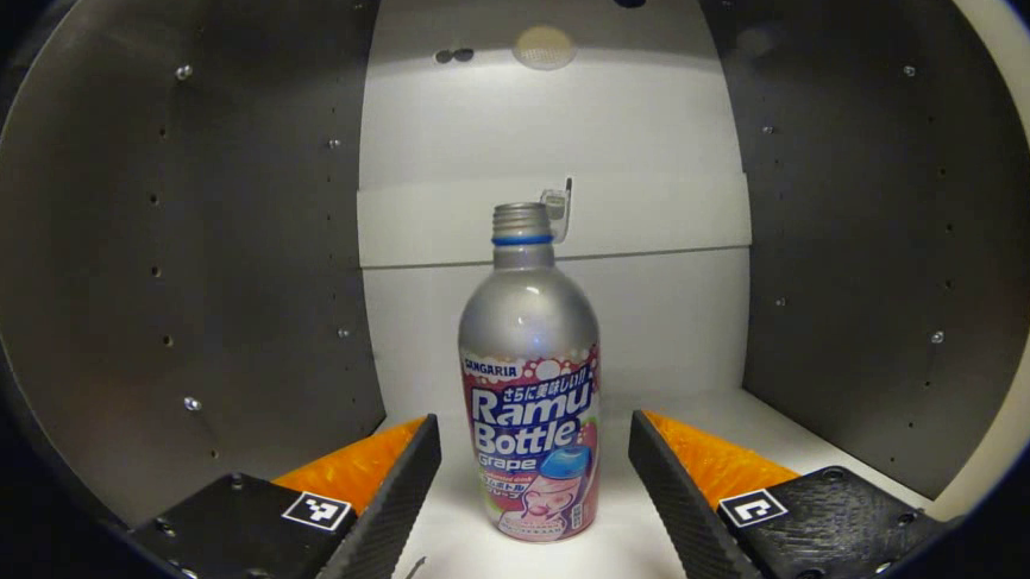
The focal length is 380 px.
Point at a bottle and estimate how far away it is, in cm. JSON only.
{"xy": [531, 379], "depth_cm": 13.0}
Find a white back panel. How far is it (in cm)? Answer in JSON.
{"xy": [552, 131], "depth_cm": 28.8}
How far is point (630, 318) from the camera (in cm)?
29.2
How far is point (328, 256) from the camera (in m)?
0.234
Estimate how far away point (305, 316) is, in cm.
19.7
